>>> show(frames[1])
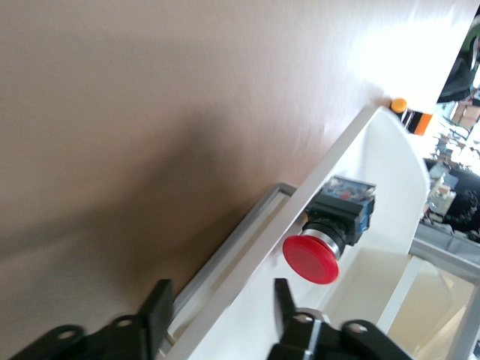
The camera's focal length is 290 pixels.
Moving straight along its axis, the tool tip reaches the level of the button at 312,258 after 3.4 centimetres.
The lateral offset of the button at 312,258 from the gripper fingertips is 5.8 centimetres to the right.
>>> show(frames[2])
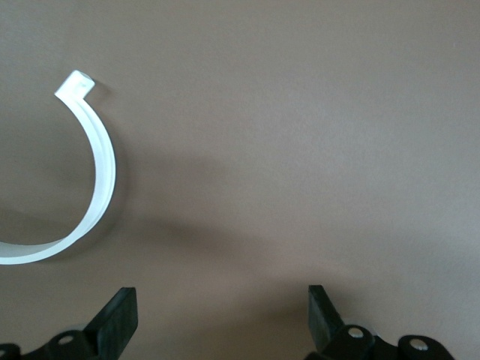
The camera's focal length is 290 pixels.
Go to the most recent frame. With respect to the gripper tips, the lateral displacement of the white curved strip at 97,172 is 10.8 centimetres to the left.
